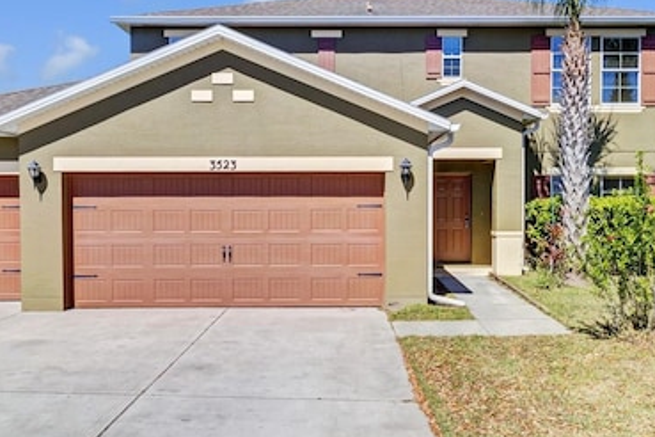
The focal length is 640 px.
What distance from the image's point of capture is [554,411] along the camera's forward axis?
651 cm

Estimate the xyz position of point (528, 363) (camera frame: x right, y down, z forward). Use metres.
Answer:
(2.40, 1.73, 8.15)

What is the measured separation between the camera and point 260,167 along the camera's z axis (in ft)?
36.3

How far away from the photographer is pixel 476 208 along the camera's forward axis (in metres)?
16.5

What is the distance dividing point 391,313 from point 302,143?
3255 millimetres

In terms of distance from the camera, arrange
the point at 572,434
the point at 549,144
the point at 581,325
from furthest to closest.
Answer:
the point at 549,144 → the point at 581,325 → the point at 572,434

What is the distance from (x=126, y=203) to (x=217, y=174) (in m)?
1.70

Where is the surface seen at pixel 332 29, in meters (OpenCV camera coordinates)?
(0.14, -5.29, 17.53)

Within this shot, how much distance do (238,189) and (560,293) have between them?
656 centimetres

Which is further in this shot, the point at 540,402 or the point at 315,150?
the point at 315,150

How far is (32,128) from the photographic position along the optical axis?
421 inches

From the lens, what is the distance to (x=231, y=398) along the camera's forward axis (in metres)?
6.75

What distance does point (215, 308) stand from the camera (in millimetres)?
11343

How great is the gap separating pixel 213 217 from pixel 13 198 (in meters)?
3.93

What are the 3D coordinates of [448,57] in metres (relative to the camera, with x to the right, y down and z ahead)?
(3.34, -4.49, 17.82)

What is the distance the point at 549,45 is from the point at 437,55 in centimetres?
302

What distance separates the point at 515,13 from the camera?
58.8ft

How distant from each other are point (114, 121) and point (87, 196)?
144 centimetres

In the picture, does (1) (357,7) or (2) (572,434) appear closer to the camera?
(2) (572,434)

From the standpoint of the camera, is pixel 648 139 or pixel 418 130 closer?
pixel 418 130

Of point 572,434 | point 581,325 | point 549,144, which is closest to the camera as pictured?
point 572,434

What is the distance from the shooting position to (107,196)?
11096 millimetres

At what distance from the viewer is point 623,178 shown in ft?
59.0
